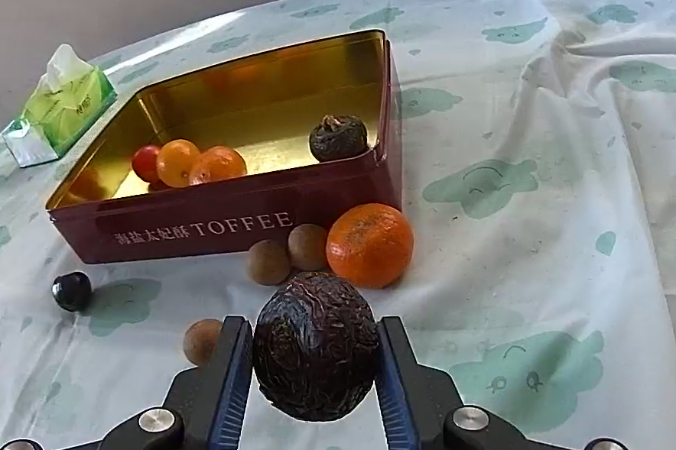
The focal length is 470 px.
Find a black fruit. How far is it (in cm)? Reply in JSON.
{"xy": [316, 334], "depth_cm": 10.1}
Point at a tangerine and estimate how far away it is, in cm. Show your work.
Position in the image: (372, 241)
Edges: (326, 245), (414, 245)
Size in the image = 414 − 326 = 88 px
True size ≈ 4.0 cm
Distance from the camera = focal length × true size / size in the image = 470 × 4.0 / 88 = 21.4 cm
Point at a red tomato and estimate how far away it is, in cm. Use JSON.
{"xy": [146, 158], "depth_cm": 35.3}
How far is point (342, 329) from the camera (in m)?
0.10
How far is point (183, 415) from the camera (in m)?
0.08
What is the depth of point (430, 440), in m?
0.07
